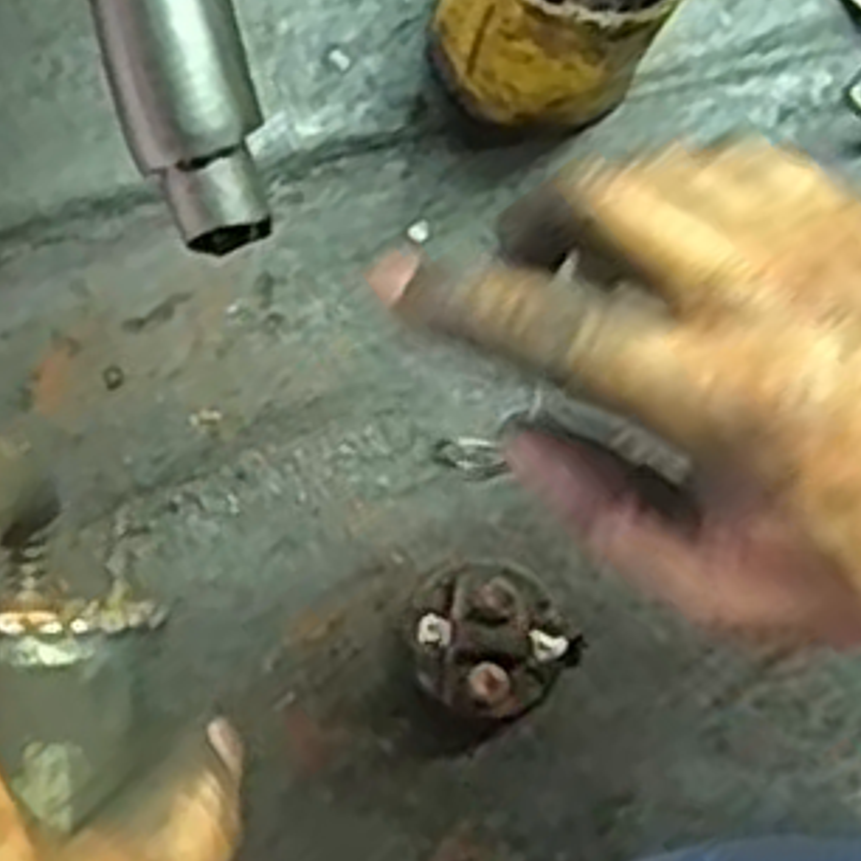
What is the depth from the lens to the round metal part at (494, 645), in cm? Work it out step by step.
Edges: (406, 645), (583, 645)
True span parallel to the image plane ≈ 5.7 cm
Span in the image = 583 - 406 = 177 px
Focal length ≈ 1650 px
Distance = focal length × true span / span in the image = 1650 × 5.7 / 177 = 53.1 cm
